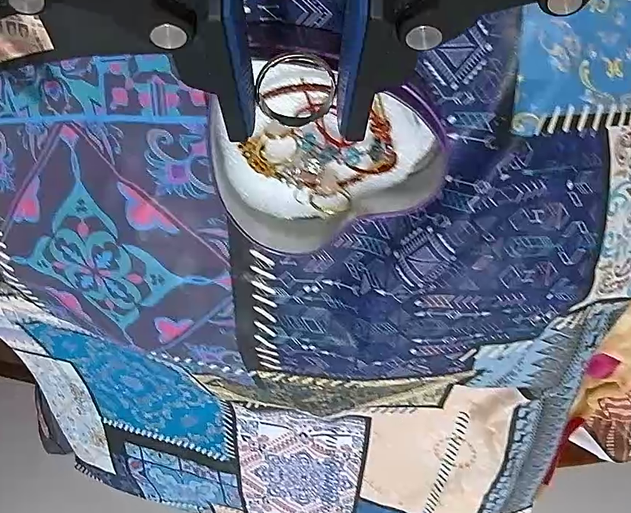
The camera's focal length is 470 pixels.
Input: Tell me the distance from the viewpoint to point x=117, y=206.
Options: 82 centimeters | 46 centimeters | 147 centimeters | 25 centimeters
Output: 25 centimeters
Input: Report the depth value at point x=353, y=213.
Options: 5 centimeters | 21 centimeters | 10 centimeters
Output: 21 centimeters
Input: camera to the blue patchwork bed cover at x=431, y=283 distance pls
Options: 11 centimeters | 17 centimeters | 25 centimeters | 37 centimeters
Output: 25 centimeters
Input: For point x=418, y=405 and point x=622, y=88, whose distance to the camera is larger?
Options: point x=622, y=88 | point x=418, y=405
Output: point x=418, y=405
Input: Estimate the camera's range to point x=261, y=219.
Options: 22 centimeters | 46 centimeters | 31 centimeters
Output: 22 centimeters
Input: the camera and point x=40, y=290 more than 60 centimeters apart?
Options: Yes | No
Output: No
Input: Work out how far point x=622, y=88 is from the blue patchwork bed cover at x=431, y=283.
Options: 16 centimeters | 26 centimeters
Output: 16 centimeters
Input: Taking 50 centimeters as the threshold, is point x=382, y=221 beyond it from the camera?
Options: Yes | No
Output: No
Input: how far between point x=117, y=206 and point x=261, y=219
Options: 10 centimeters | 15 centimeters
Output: 10 centimeters
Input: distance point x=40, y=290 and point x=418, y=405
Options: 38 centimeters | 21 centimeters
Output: 38 centimeters
